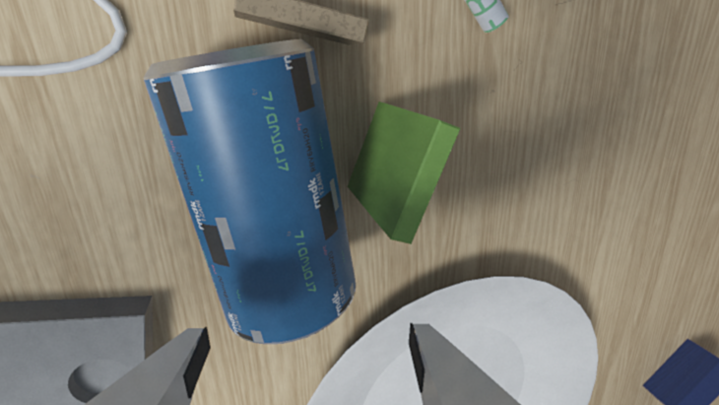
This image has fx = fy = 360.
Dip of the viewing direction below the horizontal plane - 62°
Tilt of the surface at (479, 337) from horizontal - 0°
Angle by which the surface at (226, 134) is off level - 12°
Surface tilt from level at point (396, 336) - 22°
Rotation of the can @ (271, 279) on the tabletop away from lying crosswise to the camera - 81°
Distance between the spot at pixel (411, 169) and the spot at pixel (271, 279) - 3 in
